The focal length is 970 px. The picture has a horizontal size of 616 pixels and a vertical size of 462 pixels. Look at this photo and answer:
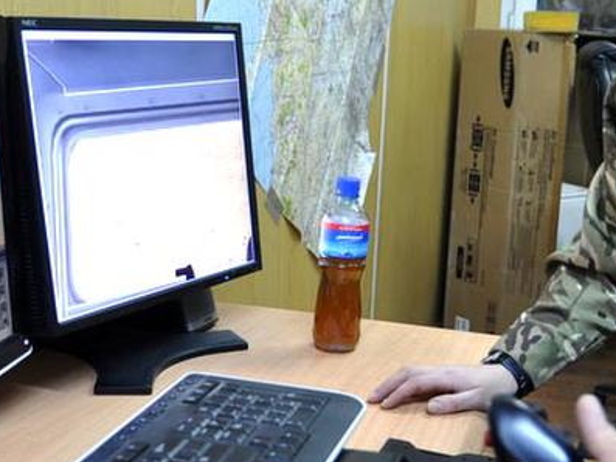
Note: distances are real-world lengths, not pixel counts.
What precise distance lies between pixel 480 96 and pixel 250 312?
86.7 inches

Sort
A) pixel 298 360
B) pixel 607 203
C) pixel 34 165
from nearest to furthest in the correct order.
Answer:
pixel 34 165, pixel 298 360, pixel 607 203

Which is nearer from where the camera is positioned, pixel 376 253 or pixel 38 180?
pixel 38 180

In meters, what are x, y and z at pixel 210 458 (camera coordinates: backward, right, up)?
(-0.79, -0.08, -0.19)

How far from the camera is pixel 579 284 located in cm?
154

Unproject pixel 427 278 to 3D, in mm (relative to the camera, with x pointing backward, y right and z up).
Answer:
(-3644, 451, -180)

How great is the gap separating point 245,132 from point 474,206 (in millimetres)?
2279

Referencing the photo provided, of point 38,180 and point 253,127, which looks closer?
point 38,180

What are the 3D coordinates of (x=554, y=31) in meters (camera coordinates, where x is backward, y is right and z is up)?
(-3.14, 0.79, 0.63)

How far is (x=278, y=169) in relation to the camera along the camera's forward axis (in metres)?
2.01

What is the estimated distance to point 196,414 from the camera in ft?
2.90

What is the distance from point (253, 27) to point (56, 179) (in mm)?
905

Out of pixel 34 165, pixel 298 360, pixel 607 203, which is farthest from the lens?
pixel 607 203

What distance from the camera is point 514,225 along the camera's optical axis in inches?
129

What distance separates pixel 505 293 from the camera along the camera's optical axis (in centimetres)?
330

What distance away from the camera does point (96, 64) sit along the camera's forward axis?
107 centimetres

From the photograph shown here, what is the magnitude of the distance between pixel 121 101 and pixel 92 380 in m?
0.33

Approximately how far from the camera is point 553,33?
3.14 meters

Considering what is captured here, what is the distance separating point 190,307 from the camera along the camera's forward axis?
133 centimetres

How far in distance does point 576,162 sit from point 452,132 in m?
0.48

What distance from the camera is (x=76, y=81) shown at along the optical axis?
1.04m

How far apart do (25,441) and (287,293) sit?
1.18 m

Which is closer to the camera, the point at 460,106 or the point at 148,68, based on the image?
the point at 148,68
